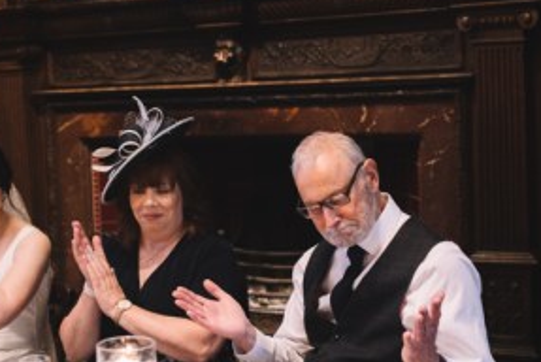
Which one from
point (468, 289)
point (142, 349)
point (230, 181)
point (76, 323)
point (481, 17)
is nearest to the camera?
point (142, 349)

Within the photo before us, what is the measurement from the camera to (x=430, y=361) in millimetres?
2096

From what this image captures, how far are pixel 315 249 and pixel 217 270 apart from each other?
0.26m

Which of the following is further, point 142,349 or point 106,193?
point 106,193

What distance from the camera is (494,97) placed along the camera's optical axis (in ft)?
13.9

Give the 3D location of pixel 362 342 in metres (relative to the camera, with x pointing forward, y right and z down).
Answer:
(2.37, 0.20, 0.35)

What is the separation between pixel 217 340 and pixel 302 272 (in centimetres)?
26

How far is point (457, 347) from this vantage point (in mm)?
2274

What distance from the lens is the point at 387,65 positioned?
15.0ft

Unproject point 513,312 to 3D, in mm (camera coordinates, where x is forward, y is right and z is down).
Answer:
(4290, 966, 521)

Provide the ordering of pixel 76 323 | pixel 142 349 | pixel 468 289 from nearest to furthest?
pixel 142 349 < pixel 468 289 < pixel 76 323

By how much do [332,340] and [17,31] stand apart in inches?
136

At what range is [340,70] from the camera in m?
4.70

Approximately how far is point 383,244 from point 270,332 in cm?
278

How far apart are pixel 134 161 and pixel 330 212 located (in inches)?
23.0

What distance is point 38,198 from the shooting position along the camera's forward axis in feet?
18.2

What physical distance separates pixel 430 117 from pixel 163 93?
53.5 inches

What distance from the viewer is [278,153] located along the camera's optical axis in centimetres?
523

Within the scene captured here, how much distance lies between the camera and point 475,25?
4.25 metres

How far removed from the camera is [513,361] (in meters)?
4.27

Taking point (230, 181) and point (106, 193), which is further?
point (230, 181)

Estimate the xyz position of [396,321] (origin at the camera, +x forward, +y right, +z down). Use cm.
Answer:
(233, 27, 30)
